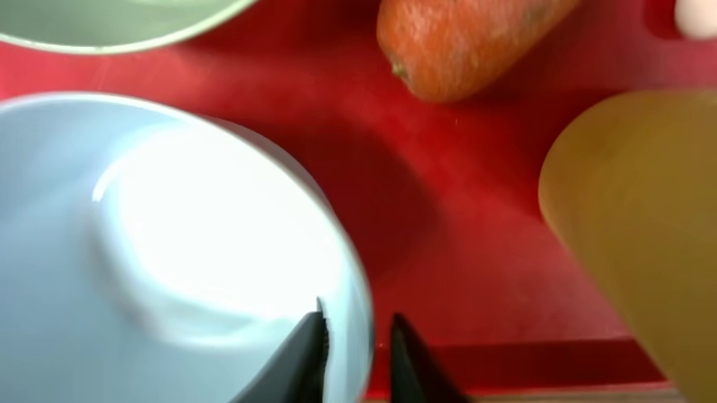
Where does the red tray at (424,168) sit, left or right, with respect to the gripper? Right
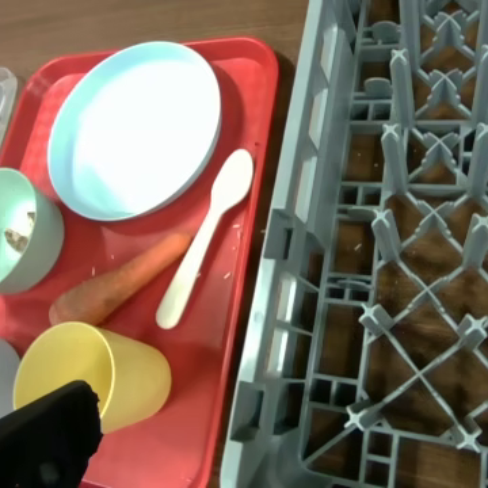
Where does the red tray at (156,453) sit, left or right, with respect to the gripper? Left
